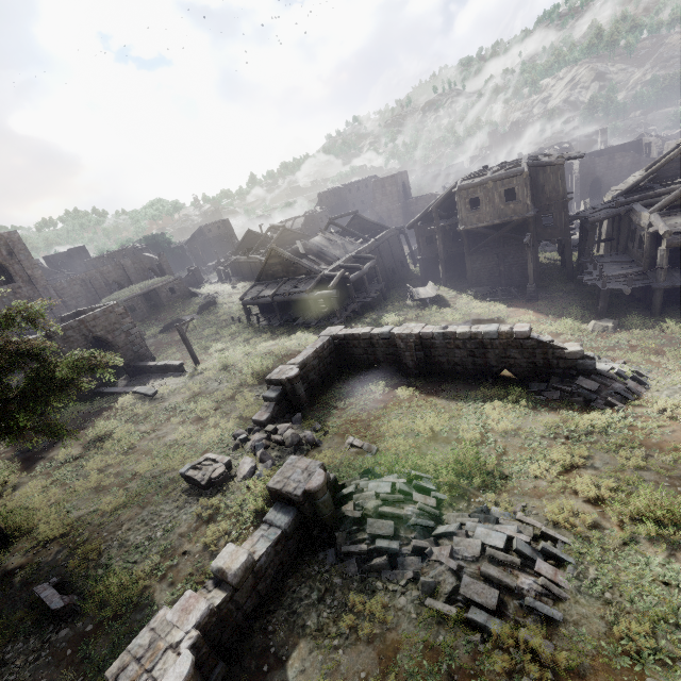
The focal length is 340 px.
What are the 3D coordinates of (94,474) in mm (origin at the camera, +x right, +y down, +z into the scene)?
(-10722, 5812, 14820)

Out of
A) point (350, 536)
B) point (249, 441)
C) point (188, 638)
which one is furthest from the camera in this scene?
point (249, 441)

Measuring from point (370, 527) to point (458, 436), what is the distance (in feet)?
17.2

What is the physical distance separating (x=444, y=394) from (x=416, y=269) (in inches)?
1092

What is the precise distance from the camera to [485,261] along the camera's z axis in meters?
28.6

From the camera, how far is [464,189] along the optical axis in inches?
989

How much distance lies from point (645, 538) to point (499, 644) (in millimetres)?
4252

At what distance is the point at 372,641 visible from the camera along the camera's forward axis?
7.07 m

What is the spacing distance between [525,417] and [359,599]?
898 cm

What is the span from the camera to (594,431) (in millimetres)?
11586

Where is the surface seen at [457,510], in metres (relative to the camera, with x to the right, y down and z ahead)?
(3.38, 4.92, 9.88)

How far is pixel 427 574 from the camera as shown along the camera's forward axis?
26.7ft

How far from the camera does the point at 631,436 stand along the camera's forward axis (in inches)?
421

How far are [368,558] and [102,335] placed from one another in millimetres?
23156

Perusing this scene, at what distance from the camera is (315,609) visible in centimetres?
810

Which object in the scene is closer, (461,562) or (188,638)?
(188,638)

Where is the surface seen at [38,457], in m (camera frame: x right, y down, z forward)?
(-14.65, 5.66, 16.53)

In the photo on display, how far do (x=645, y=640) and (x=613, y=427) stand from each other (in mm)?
7085

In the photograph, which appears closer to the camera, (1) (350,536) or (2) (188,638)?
(2) (188,638)

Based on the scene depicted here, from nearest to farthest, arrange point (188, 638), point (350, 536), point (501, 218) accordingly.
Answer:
1. point (188, 638)
2. point (350, 536)
3. point (501, 218)

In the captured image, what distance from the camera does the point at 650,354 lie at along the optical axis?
50.4 ft

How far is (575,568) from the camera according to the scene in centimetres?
736
